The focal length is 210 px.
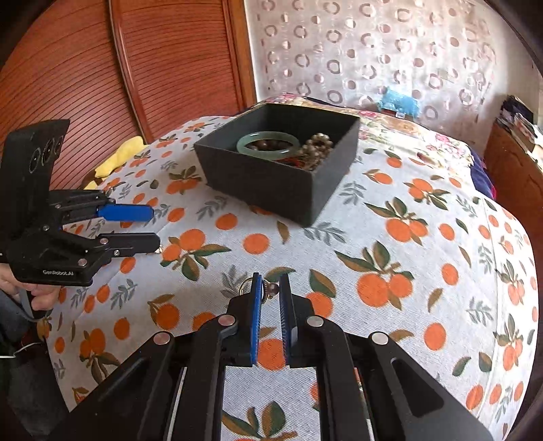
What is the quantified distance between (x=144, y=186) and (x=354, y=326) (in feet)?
0.992

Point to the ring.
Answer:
[246, 285]

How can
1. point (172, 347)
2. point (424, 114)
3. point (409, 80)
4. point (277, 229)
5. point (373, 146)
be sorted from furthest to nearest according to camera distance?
point (424, 114) → point (409, 80) → point (373, 146) → point (277, 229) → point (172, 347)

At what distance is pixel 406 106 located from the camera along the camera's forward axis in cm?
130.4

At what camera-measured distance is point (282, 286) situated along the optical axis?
10.7 cm

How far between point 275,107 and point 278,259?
0.196m

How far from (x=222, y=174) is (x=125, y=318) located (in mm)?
161

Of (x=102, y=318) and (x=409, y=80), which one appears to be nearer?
(x=102, y=318)

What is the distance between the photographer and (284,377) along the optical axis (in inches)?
4.09

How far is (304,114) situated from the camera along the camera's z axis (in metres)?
0.224

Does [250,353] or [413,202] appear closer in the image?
[250,353]

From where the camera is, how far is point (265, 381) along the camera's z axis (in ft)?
0.339

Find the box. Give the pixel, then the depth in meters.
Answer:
(272, 183), 0.161 meters

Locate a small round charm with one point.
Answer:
[272, 288]

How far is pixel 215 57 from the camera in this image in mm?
866

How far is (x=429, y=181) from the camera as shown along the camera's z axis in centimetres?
19.5

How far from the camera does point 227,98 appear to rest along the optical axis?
1.099 m

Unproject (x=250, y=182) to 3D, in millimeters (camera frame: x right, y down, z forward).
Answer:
(-17, -39, 176)

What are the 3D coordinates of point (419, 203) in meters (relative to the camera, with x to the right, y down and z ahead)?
(0.156, -0.027, 0.177)

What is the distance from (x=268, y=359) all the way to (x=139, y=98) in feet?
3.305
